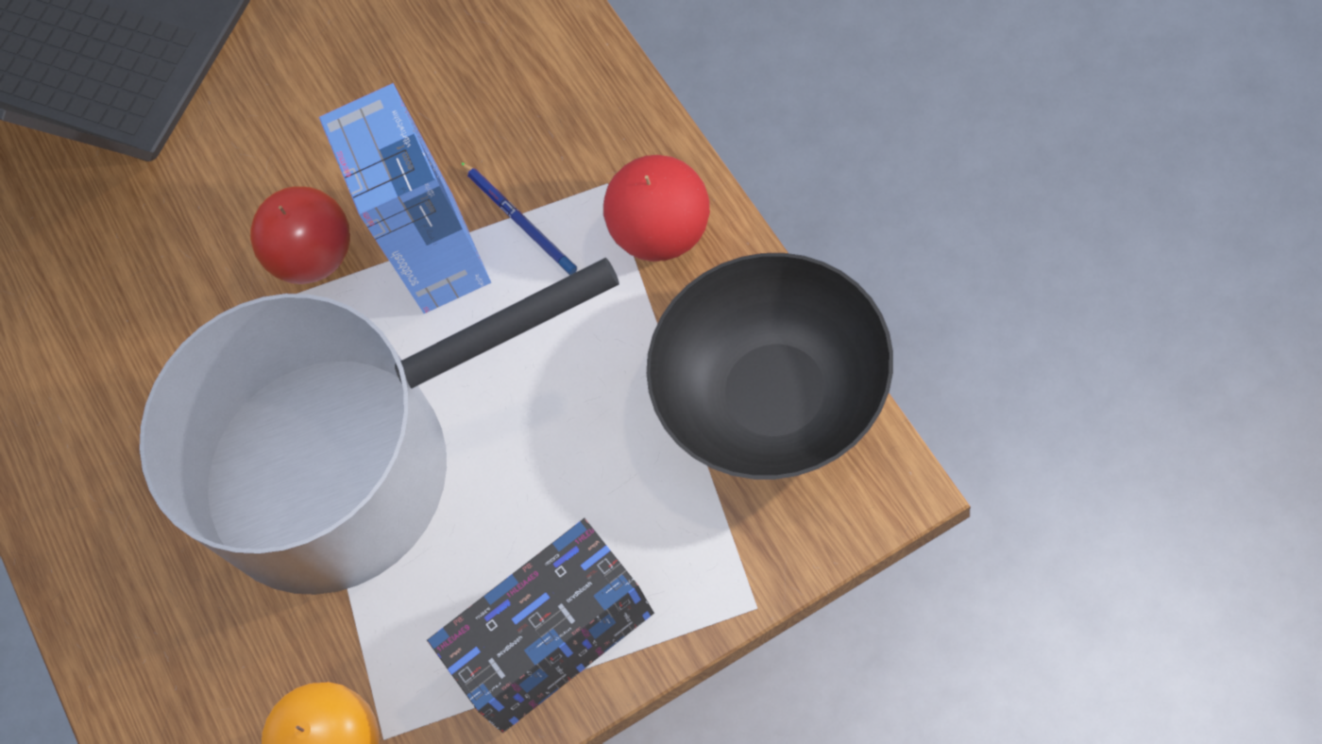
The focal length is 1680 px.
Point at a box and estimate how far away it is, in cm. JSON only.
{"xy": [541, 626], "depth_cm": 115.6}
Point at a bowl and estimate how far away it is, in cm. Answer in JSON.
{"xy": [770, 365], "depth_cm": 128.6}
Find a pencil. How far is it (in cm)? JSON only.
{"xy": [520, 220], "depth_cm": 136.3}
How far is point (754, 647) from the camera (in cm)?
122.6
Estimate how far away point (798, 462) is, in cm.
123.3
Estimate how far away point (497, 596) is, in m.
1.169
